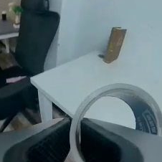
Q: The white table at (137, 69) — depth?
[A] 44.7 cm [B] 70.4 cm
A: B
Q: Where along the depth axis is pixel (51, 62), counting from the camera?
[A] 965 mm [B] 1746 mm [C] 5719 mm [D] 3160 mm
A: A
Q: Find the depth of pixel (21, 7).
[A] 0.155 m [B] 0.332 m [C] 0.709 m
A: C
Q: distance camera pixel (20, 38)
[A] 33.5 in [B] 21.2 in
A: A
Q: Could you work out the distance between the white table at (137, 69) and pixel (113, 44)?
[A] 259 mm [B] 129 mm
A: A
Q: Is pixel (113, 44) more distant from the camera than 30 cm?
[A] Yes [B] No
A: A
